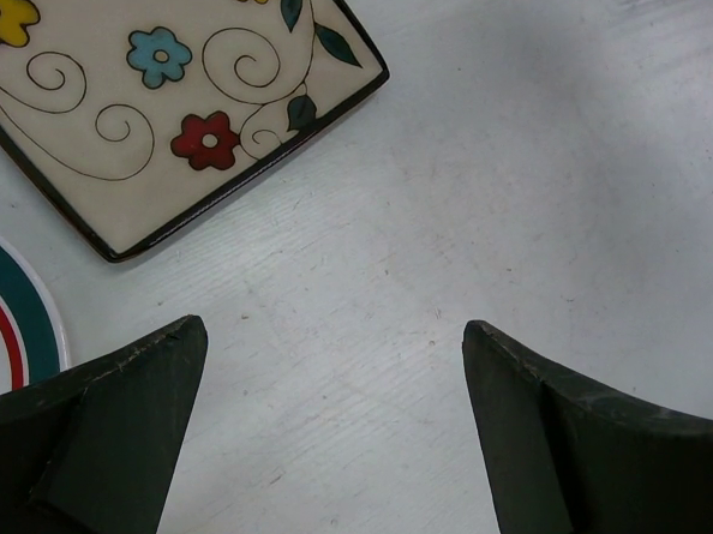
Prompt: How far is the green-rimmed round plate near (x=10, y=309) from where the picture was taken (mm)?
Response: 225

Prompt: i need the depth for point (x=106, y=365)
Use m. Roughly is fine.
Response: 0.10

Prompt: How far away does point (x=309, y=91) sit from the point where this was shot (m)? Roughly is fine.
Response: 0.30

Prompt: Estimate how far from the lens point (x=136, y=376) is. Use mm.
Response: 103

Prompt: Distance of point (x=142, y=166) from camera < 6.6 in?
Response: nope

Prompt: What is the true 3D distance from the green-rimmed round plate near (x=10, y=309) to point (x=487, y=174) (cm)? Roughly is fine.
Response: 30

